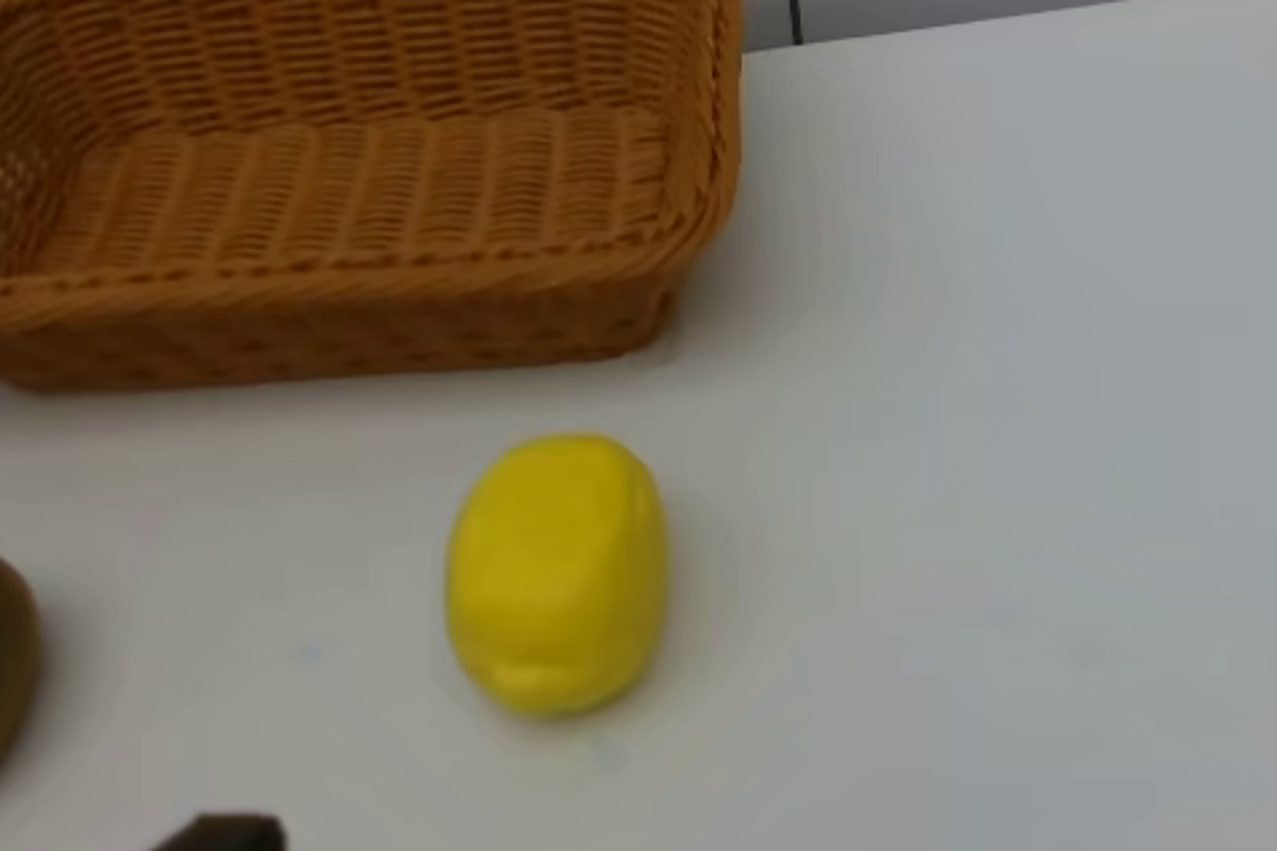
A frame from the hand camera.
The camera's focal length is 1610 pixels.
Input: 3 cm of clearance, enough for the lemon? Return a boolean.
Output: False
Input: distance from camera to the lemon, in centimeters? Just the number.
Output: 41.9
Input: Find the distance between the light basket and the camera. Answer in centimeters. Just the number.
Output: 51.5
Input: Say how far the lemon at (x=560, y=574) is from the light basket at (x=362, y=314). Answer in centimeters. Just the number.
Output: 14.6
